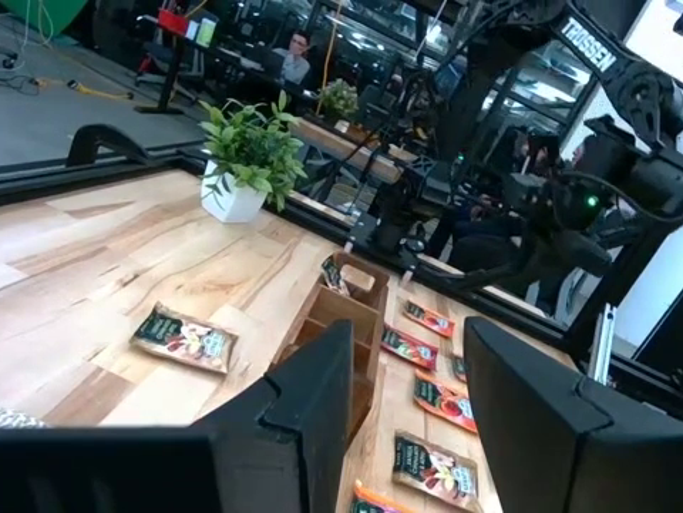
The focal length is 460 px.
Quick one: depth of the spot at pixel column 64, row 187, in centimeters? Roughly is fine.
53 cm.
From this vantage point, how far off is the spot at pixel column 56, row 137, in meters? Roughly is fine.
3.02 m.
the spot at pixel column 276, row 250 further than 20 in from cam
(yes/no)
Yes.
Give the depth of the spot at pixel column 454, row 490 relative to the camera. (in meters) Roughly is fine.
0.35 m.
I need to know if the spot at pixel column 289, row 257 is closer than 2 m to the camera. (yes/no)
Yes.
